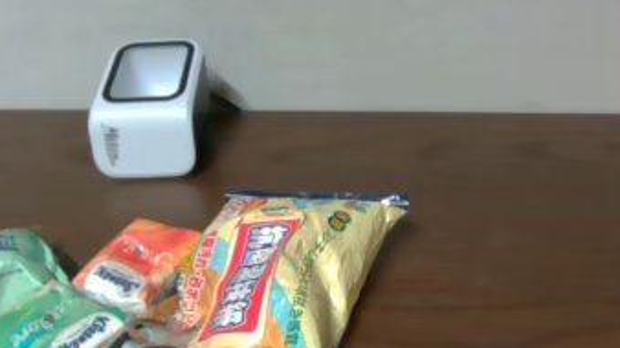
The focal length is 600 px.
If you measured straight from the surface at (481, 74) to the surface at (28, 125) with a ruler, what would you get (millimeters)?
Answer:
476 millimeters
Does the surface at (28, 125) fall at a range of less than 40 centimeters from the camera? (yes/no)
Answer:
no
